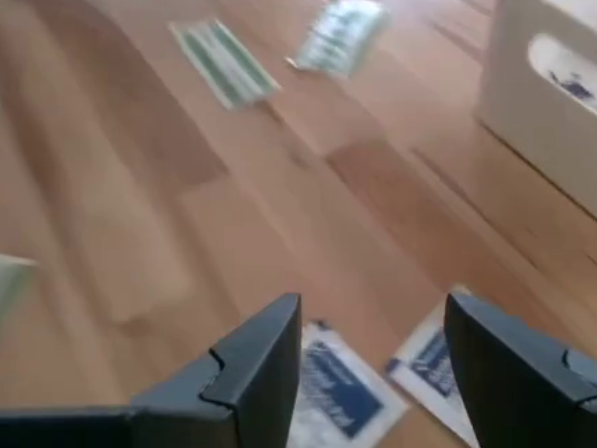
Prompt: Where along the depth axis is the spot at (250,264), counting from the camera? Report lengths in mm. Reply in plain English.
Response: From where the picture was taken, the spot at (250,264) is about 206 mm away.

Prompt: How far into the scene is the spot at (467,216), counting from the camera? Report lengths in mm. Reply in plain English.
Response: Seen from the camera, the spot at (467,216) lies at a depth of 214 mm.

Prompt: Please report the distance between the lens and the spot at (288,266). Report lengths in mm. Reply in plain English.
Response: The spot at (288,266) sits 205 mm from the camera.

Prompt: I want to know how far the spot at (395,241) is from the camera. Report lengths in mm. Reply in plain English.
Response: The spot at (395,241) sits 209 mm from the camera.

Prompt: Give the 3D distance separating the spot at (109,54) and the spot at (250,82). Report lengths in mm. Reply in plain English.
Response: Measured point to point, the spot at (109,54) and the spot at (250,82) are 100 mm apart.

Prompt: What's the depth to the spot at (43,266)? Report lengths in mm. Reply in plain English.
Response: From the lens, the spot at (43,266) is about 213 mm away.

